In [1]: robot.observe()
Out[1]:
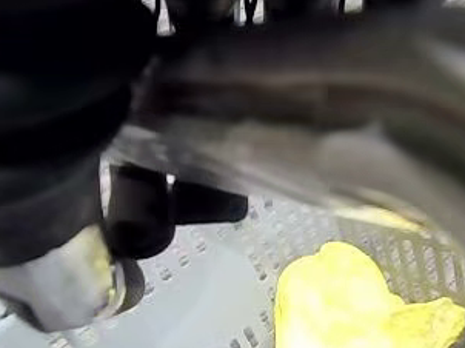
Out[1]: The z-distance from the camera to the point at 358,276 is 29.6 cm.
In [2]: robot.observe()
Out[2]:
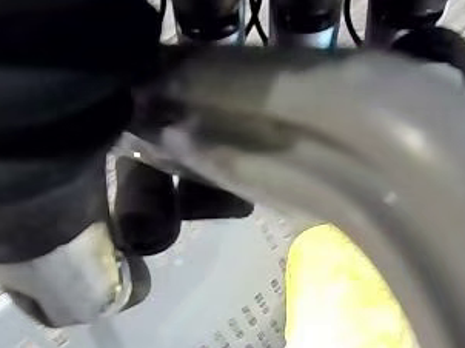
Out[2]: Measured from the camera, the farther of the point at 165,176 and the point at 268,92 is the point at 165,176.
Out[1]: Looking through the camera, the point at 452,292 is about 29.4 cm away.
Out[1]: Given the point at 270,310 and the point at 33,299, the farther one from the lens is the point at 270,310.
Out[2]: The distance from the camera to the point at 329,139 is 6.6 cm.
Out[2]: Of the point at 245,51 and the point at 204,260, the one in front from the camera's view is the point at 245,51.
